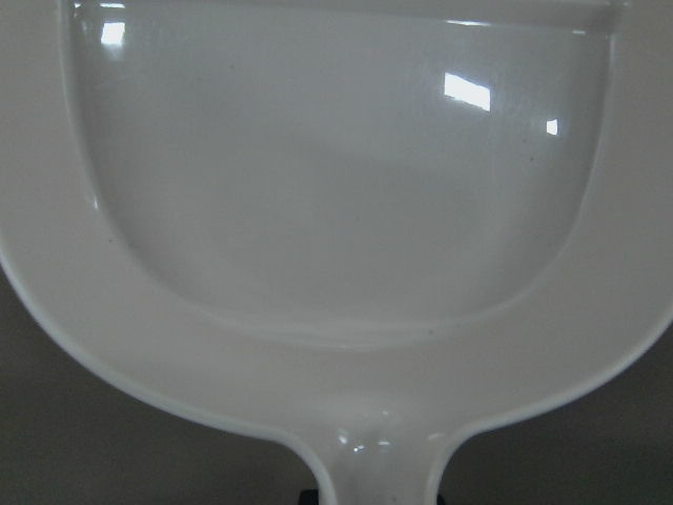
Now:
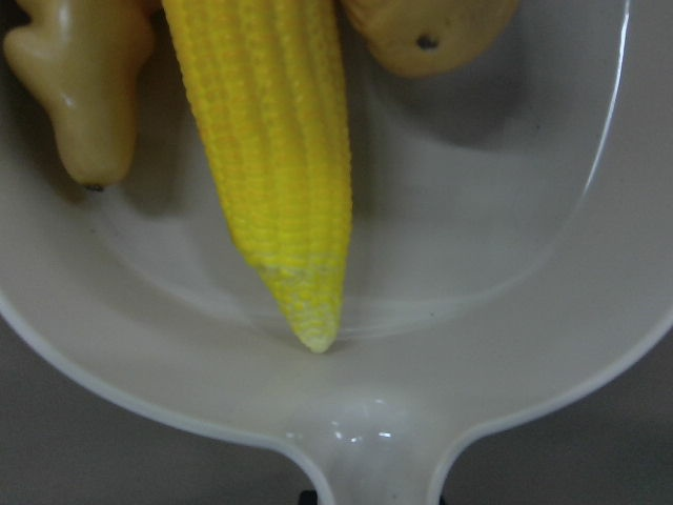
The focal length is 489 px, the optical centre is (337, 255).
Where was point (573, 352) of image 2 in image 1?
[623, 315]
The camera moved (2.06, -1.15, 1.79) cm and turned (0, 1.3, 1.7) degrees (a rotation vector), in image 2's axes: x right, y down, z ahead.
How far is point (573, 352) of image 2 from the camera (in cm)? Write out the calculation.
In image 1: (623, 315)
Lens distortion: small
Corrected for the turn = (623, 315) rotated by (0, -1.3, -1.7) degrees = (610, 306)
Disparity in y = 306 - 352 = -46 px
Pixels from centre = 306 - 255 = 51 px
Depth = (focal length * move down - pixels from centre * move ahead) / disparity = (489 * (-1.15) - 51 * 1.79) / (-46) = (-562.35 - 91.29) / (-46) = -653.64 / (-46) = 14.2 cm
